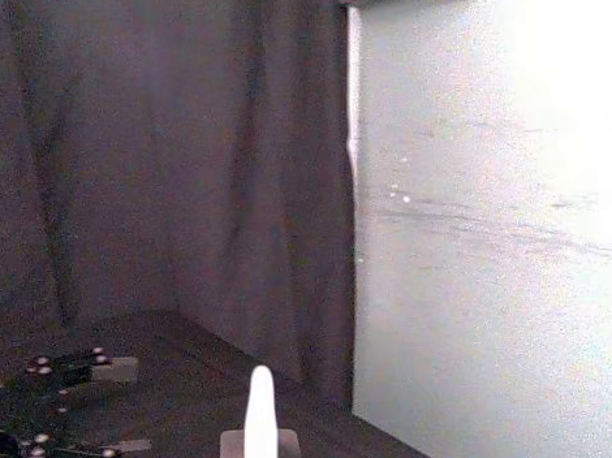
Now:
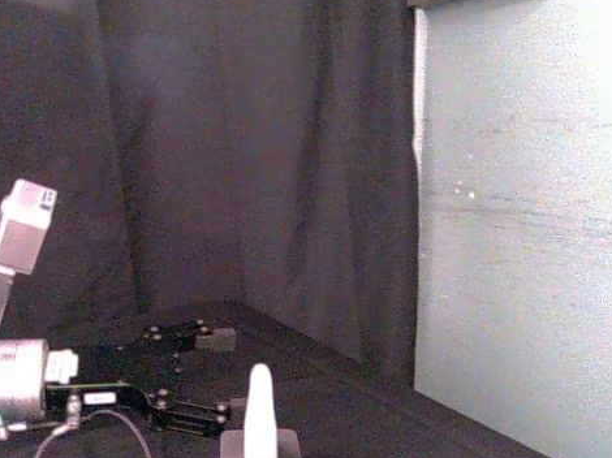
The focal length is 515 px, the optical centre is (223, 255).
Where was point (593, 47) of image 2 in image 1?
[519, 51]
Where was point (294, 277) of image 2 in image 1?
[229, 284]
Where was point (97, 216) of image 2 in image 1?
[12, 223]
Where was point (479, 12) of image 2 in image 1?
[411, 11]
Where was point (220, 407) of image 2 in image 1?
[107, 453]
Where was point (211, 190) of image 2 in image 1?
[139, 194]
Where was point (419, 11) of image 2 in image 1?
[352, 9]
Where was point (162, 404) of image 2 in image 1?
[37, 452]
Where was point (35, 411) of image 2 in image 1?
out of view
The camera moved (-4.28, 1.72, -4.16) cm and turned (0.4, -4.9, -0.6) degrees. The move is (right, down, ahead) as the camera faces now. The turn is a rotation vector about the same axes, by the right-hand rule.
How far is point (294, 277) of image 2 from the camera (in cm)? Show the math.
Match in image 1: (229, 284)
Lens distortion: small
Without the rotation = (229, 284) rotated by (-0.4, 4.9, 0.6) degrees = (273, 288)
Parallax in x = 273 - 294 = -21 px
Pixels from centre = 273 - 223 = 50 px
Depth = (focal length * move right - pixels from centre * move ahead) / parallax = (515 * (-4.28) - 50 * (-4.16)) / (-21) = (-2204.2 - (-208)) / (-21) = -1996.2 / (-21) = 95.1 cm
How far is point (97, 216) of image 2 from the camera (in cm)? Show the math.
Match in image 1: (12, 223)
Lens distortion: small
Without the rotation = (12, 223) rotated by (-0.4, 4.9, 0.6) degrees = (62, 226)
Parallax in x = 62 - 97 = -35 px
Pixels from centre = 62 - 223 = -161 px
Depth = (focal length * move right - pixels from centre * move ahead) / parallax = (515 * (-4.28) - (-161) * (-4.16)) / (-35) = (-2204.2 - 669.76) / (-35) = -2873.96 / (-35) = 82.1 cm
